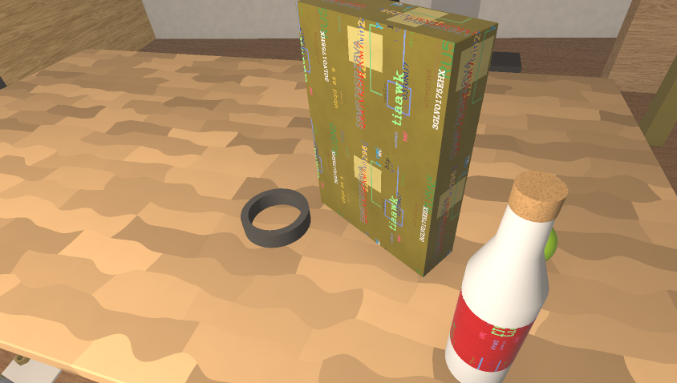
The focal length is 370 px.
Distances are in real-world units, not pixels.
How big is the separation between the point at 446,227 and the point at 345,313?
0.153 m

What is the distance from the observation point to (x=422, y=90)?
31.7 cm

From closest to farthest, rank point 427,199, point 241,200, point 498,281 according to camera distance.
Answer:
point 498,281
point 427,199
point 241,200

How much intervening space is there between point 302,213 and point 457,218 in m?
0.208

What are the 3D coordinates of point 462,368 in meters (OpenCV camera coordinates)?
(0.115, 0.166, 0.349)

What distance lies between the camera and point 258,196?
55.7 cm

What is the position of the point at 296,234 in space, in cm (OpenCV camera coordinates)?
(-5.8, 5.9, 51.1)

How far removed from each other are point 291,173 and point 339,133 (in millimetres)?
209

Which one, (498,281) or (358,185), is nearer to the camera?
(498,281)

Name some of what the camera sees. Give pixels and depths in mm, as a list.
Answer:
- bottle (505,284): 262 mm
- box (395,117): 359 mm

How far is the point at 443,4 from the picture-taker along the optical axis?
6.767 feet

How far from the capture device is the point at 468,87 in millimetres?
316

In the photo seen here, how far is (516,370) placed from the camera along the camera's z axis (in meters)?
0.369

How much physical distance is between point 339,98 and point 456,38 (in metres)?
0.157

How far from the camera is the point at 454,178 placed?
38.3cm

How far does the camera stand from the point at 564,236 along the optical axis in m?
0.492

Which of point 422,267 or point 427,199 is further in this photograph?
point 422,267

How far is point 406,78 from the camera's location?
32.4 cm
